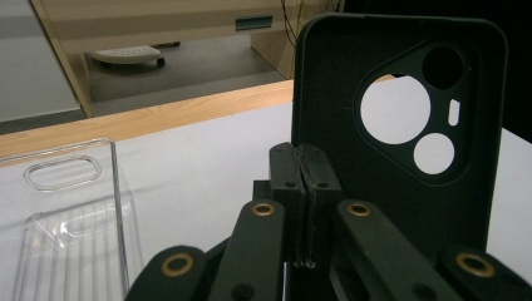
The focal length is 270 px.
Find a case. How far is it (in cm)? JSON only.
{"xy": [434, 153], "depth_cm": 38.4}
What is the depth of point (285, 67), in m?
1.809
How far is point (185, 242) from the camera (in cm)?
26.0
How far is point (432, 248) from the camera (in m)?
0.161
